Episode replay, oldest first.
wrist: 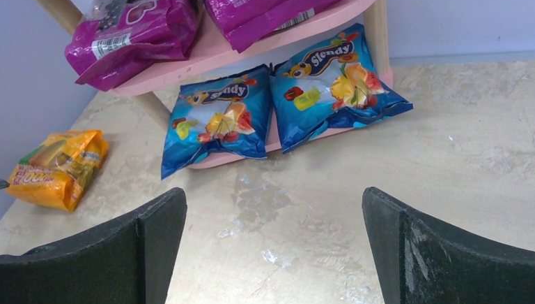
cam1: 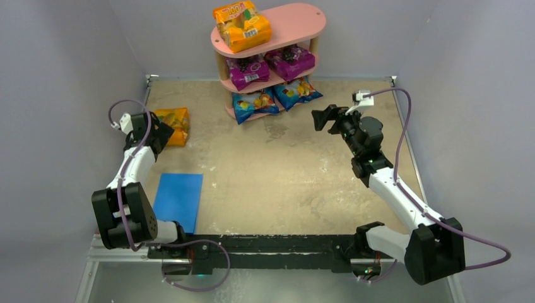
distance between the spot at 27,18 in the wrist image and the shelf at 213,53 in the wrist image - 63.0 centimeters
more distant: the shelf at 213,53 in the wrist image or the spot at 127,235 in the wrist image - the shelf at 213,53 in the wrist image
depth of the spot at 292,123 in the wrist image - 41.2 centimeters
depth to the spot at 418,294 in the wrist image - 8.9 centimeters
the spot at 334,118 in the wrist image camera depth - 41.8 centimeters
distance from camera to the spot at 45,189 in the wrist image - 55.5 centimeters
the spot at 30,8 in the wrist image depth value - 70.5 centimeters
